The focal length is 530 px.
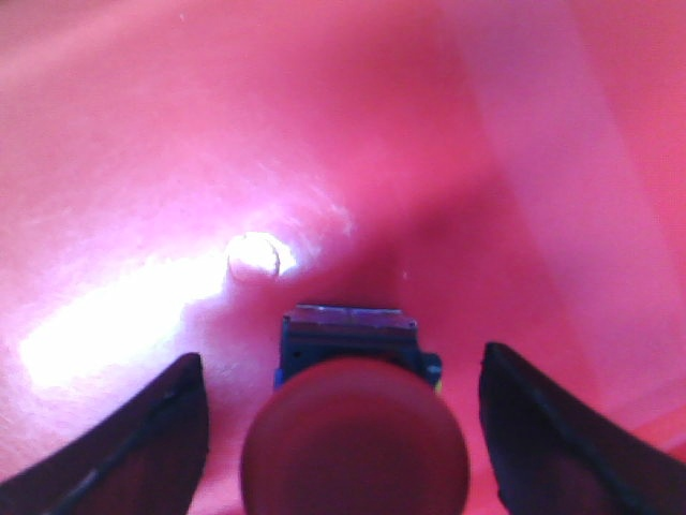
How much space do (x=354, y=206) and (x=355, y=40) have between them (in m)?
0.05

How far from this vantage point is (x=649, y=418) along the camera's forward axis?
0.548ft

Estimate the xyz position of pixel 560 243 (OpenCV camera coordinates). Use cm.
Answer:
(6.7, -0.1, 16.1)

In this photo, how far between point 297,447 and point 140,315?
90 mm

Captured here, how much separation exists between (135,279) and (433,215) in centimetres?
9.1

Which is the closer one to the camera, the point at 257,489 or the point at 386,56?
the point at 257,489

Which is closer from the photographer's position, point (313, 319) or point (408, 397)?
point (408, 397)

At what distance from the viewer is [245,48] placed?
0.15m

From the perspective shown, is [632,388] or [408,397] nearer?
[408,397]

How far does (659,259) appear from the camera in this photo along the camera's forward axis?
163 millimetres

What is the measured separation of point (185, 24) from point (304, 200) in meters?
0.06

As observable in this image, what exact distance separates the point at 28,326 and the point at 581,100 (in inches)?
6.95

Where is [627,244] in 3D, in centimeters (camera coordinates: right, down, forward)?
(8.7, 0.0, 16.2)

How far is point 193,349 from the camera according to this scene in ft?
0.53

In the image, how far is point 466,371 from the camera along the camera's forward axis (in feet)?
0.54

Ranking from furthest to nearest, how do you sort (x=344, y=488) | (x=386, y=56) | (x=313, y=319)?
(x=386, y=56)
(x=313, y=319)
(x=344, y=488)

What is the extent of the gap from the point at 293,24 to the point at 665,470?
5.35 inches

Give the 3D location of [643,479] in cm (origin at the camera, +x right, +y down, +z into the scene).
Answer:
(3.8, 2.9, 6.7)

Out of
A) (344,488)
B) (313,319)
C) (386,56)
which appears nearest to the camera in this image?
(344,488)

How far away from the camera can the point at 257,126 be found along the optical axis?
0.15 m

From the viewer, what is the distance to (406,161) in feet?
0.51

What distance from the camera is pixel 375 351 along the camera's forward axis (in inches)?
4.44

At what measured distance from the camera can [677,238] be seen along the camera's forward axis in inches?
6.39
